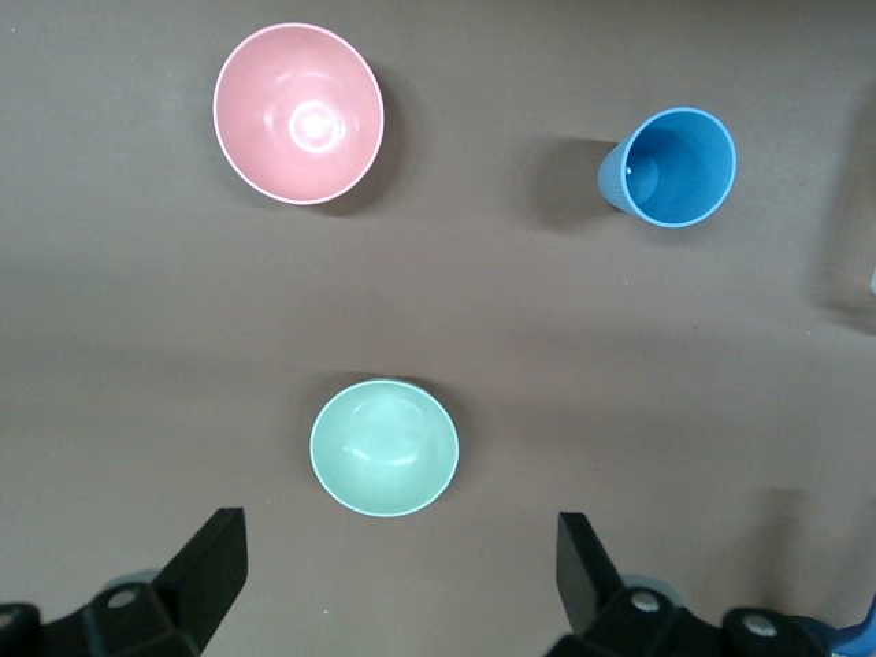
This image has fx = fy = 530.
- Looking at this frame, should the TCP go left to align with the pale green bowl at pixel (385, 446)?
- Yes.
- How far to go forward till I'm level with the pale green bowl, in mm?
- About 358 millimetres.
